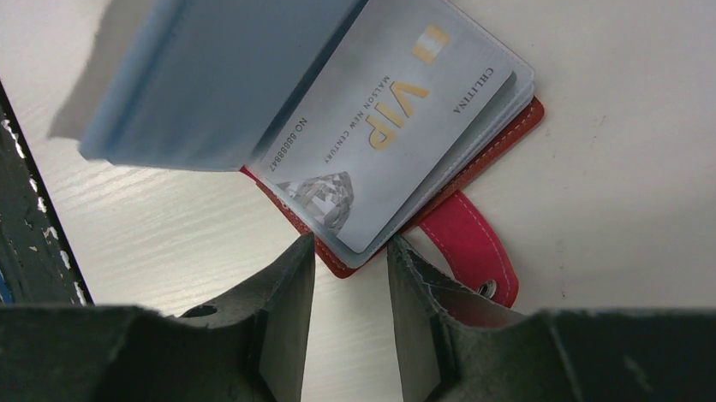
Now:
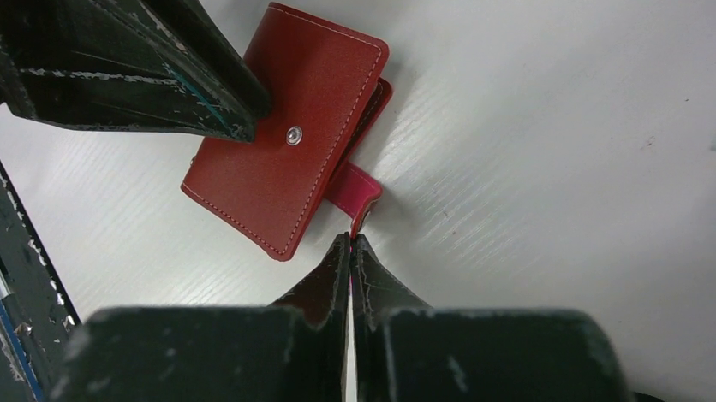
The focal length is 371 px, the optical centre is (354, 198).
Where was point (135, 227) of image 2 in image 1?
hidden
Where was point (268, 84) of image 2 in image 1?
moved
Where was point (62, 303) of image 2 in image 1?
[43, 209]
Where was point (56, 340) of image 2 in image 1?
[33, 248]
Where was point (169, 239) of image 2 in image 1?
[198, 191]
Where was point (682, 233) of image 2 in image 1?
out of view
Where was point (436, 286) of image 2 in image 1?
hidden
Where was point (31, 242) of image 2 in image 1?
[5, 122]
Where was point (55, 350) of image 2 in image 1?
[30, 257]
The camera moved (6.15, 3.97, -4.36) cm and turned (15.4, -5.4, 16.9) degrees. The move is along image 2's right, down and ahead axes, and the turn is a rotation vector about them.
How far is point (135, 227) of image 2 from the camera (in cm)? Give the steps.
In image 1: hidden, so can't triangulate
Depth ≈ 23.1 cm
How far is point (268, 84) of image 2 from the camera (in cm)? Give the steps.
In image 1: it moved, so can't triangulate
Depth ≈ 17.3 cm
